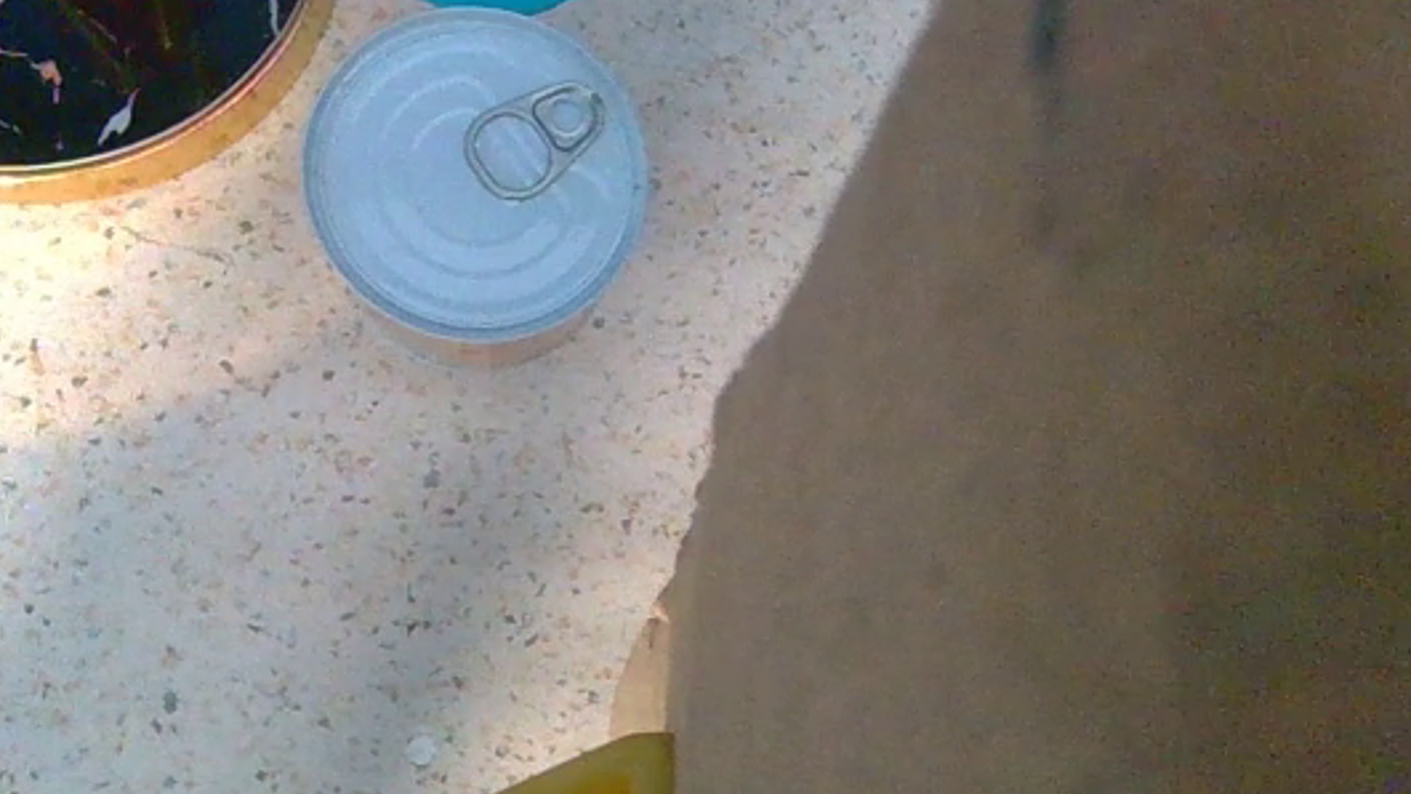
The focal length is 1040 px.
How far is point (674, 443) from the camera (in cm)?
29.4
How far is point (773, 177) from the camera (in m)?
0.307
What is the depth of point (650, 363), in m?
0.295
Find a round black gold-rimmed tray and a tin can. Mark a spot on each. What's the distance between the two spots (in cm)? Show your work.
Round black gold-rimmed tray: pixel (83, 59), depth ≈ 25.1 cm
Tin can: pixel (475, 147), depth ≈ 22.9 cm
Difference across the image ≈ 10.4 cm
Depth difference = 25.1 - 22.9 = 2.2 cm
Total distance = √(difference across the image² + depth difference²) = √(10.4² + 2.2²) = 10.6 cm
